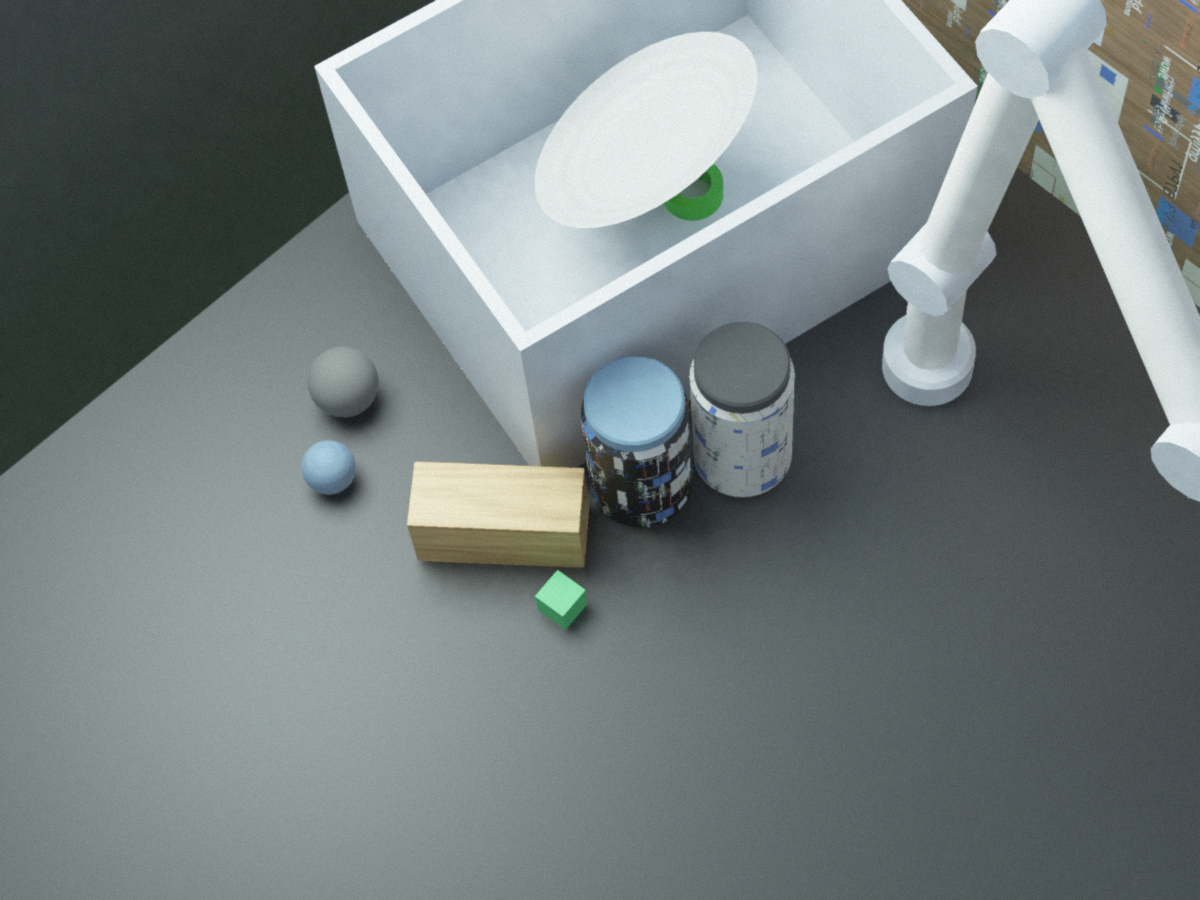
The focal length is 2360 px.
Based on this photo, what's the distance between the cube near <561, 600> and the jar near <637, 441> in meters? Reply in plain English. That's roughly 0.15 metres.
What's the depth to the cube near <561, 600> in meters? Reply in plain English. Roughly 1.80 metres.
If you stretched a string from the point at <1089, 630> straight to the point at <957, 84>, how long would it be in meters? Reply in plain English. My estimate is 0.42 metres.
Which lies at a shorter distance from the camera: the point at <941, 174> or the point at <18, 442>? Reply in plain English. The point at <941, 174>, I think.
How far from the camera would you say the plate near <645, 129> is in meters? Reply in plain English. Estimated at 1.87 metres.
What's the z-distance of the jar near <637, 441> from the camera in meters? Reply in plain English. The camera is 1.73 metres from the jar near <637, 441>.
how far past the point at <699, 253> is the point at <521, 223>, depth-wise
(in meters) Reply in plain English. The point at <521, 223> is farther by 0.27 metres.
